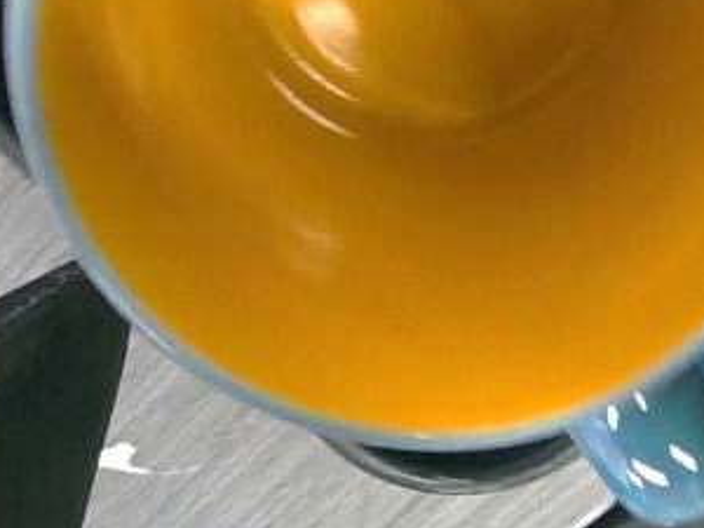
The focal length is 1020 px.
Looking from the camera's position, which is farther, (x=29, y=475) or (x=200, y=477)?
(x=200, y=477)

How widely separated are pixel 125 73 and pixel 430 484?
0.143 m

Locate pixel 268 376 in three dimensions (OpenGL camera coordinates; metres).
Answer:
(-0.009, -0.012, -0.114)

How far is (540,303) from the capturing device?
5.03 inches

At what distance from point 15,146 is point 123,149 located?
3.89 inches

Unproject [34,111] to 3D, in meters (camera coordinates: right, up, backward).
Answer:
(-0.031, 0.015, -0.101)

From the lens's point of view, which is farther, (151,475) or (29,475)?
(151,475)

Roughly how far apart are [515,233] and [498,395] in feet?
0.101

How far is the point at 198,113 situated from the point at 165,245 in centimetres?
2.4

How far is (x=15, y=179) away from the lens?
9.29 inches

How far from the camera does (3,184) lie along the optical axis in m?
0.237

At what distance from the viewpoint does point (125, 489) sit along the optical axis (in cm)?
27.1

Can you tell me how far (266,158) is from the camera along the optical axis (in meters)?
0.144

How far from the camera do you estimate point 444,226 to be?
0.476 ft

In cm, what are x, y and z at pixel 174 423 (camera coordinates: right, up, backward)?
(-4.3, -3.9, -26.2)

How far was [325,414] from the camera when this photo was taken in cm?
11.4

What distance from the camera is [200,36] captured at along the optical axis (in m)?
0.137

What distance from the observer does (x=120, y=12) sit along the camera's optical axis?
4.55 inches

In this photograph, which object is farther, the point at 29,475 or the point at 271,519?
the point at 271,519

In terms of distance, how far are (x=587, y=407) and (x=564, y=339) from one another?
0.036 ft

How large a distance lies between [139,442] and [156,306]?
0.530 feet
